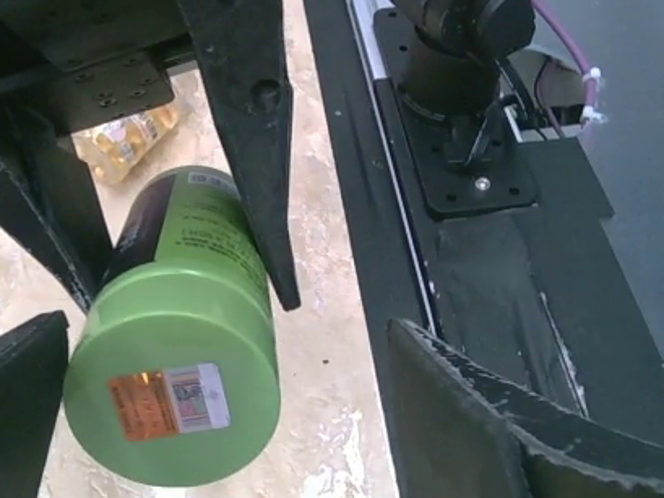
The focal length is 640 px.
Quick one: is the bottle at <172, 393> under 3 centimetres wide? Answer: No
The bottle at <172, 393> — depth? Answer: 14.1 centimetres or so.
